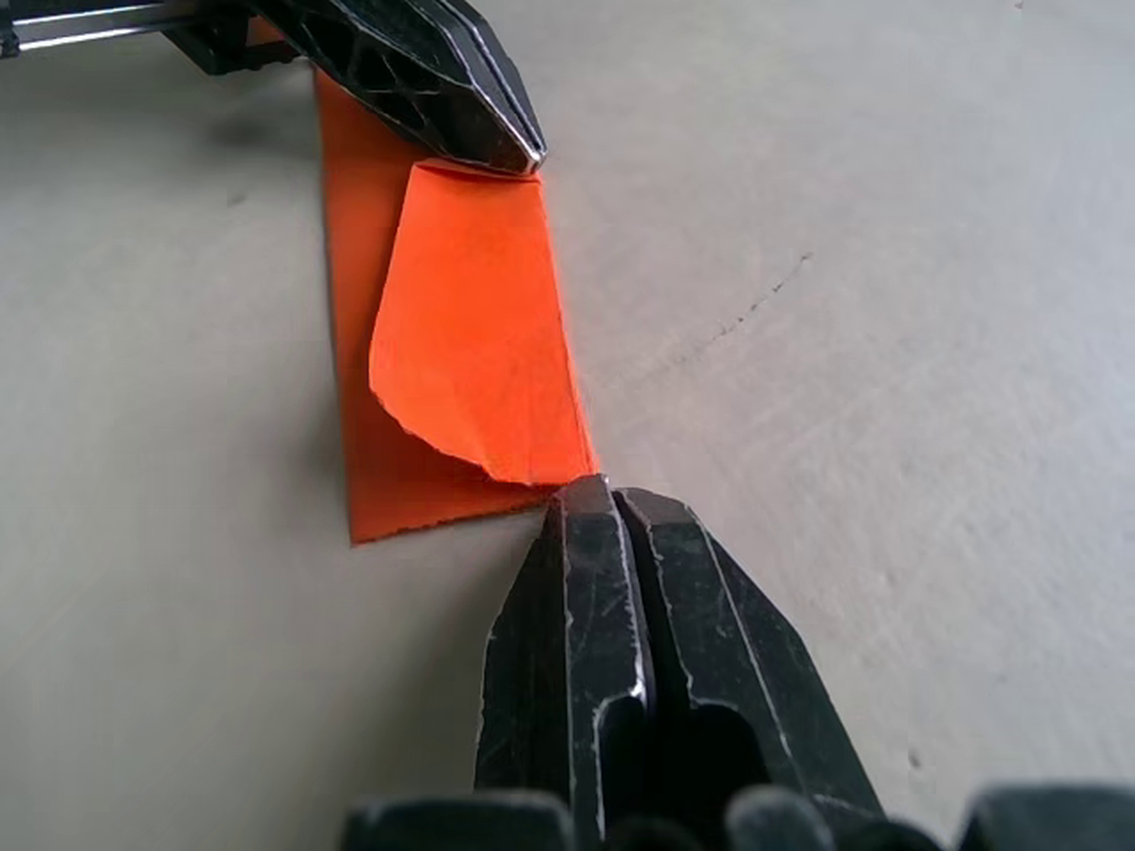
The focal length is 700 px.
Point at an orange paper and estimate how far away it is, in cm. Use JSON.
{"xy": [463, 353], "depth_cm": 12.2}
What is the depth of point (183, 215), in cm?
15.2
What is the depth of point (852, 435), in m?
0.114
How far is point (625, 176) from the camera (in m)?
0.150
